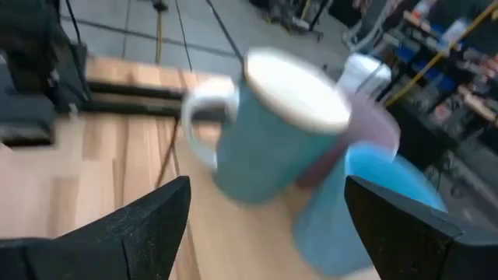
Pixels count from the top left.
Measured along the approach axis, the fingertips are short of the white-rimmed mug at (271, 133) by 7 cm.
